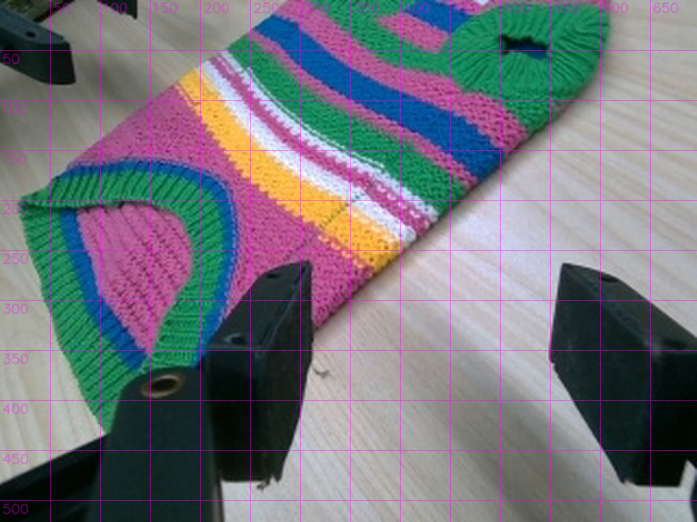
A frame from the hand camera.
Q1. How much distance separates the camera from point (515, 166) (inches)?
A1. 6.8 in

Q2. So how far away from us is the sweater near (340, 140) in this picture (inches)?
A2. 7.6 in

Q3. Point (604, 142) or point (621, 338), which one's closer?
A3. point (621, 338)

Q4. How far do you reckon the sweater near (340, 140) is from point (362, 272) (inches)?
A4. 2.4 in

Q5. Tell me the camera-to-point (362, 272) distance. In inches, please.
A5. 6.3 in

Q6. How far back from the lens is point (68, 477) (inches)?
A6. 2.5 in

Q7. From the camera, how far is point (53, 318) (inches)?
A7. 7.9 in

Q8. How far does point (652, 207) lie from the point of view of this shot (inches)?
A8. 5.8 in

